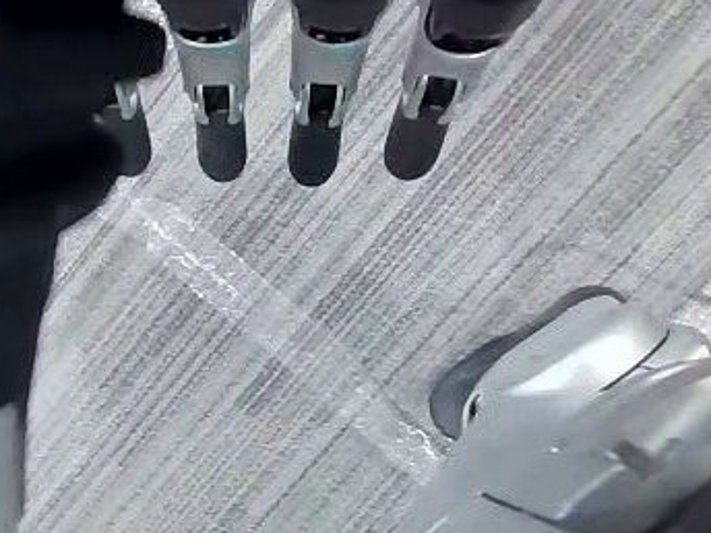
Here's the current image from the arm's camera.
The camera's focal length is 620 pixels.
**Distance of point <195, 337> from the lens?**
0.625 m

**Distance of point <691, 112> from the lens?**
0.617 m

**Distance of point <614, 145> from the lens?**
0.618 m

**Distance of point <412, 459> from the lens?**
0.614 m

